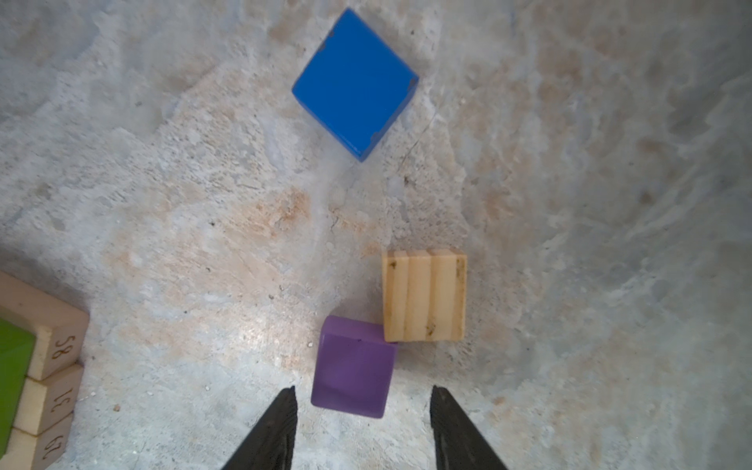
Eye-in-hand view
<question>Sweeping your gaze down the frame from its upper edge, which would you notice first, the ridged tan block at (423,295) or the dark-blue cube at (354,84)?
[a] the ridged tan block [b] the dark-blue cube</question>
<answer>[b]</answer>
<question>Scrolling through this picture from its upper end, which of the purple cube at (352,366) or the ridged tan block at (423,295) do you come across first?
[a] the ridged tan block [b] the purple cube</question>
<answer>[a]</answer>
